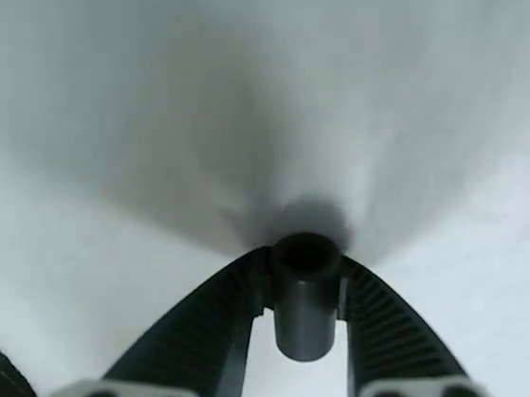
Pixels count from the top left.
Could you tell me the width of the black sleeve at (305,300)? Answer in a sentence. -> The span of the black sleeve at (305,300) from edge to edge is 1.8 centimetres.
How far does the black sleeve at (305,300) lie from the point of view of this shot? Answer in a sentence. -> The distance between the lens and the black sleeve at (305,300) is 11.9 centimetres.
